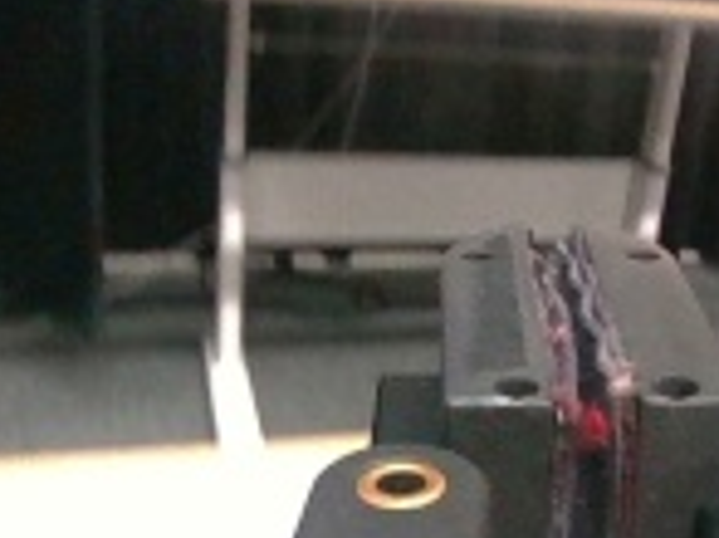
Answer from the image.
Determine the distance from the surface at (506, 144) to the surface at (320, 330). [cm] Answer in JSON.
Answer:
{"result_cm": 50.7}
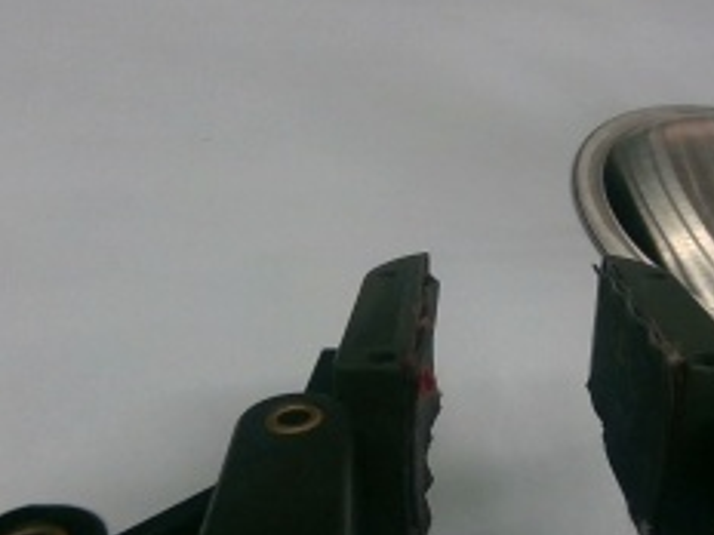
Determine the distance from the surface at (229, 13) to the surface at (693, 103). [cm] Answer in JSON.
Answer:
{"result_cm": 19.1}
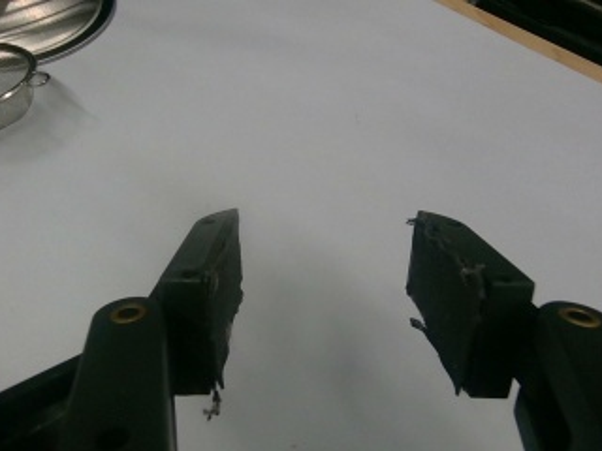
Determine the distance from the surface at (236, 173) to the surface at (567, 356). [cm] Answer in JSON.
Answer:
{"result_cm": 19.1}
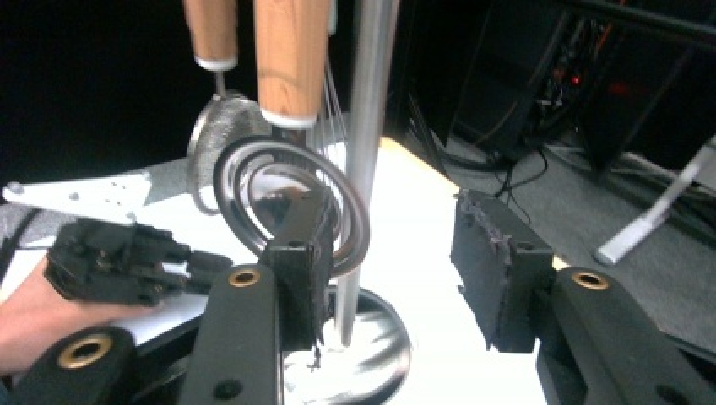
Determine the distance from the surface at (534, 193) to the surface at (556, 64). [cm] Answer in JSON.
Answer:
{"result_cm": 55.6}
